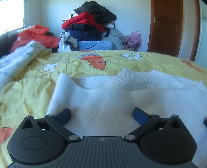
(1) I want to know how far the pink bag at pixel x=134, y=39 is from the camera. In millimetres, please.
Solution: 1594 mm.
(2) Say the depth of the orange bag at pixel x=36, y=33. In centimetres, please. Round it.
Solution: 51 cm.
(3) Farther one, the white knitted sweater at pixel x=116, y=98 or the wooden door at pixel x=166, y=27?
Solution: The wooden door.
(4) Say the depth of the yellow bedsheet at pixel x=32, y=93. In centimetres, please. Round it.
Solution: 18 cm.
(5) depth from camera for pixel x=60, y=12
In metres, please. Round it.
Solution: 1.61 m.
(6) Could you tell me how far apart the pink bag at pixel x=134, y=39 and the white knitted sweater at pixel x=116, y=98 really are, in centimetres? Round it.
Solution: 178 cm.
